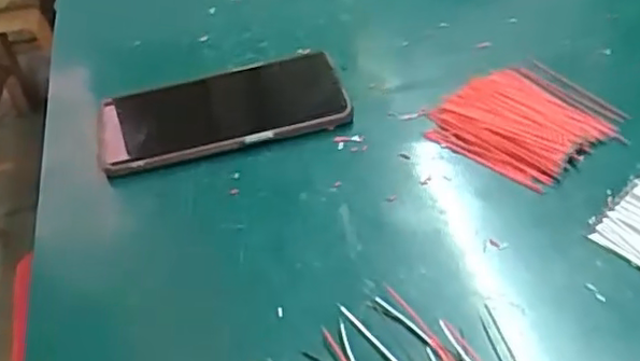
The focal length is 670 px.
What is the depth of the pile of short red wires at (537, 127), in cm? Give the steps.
Edge pixels: (425, 135), (624, 116)
Physical span parallel to the image plane ≈ 12.5 cm
Apparent span = √((624 − 425)² + (135 − 116)²) = 200 px
Depth = focal length × physical span / apparent span = 670 × 12.5 / 200 = 41.9 cm
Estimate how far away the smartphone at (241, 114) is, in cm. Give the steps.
Edge pixels: (97, 142), (343, 87)
Physical span parallel to the image plane ≈ 17.1 cm
Apparent span = √((343 − 97)² + (142 − 87)²) = 252 px
Depth = focal length × physical span / apparent span = 670 × 17.1 / 252 = 45.5 cm
